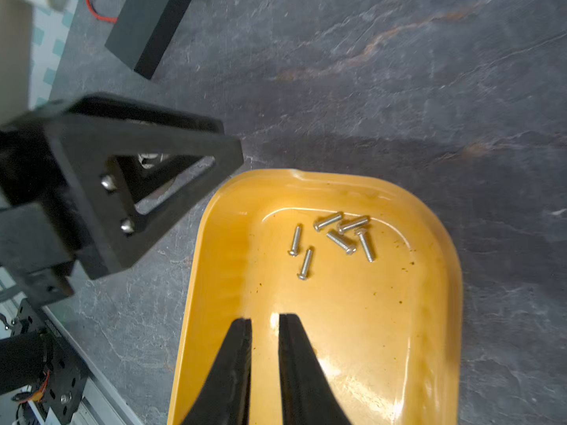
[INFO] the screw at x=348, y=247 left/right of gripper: Right
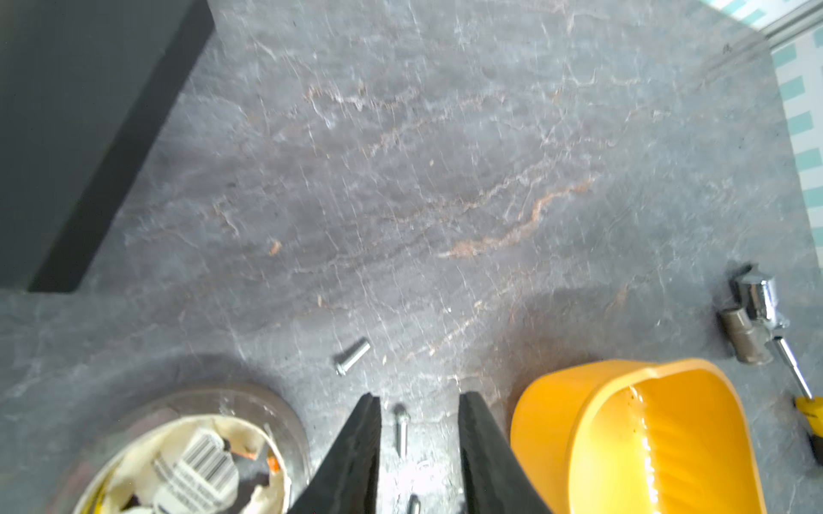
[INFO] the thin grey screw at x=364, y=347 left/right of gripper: Left
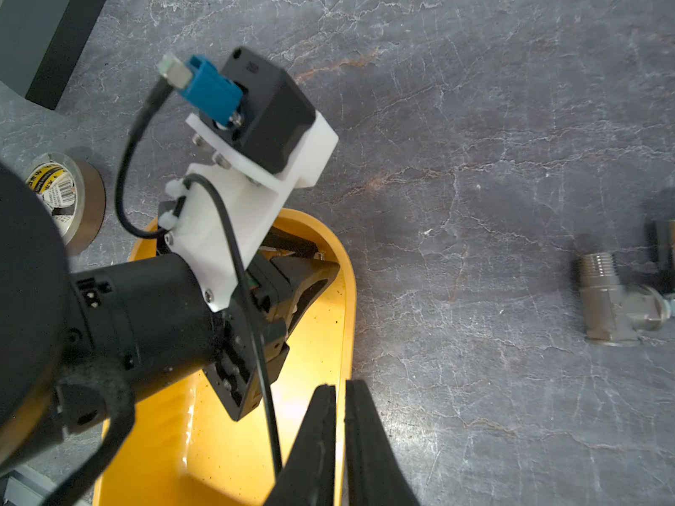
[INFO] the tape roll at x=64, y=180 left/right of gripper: Left
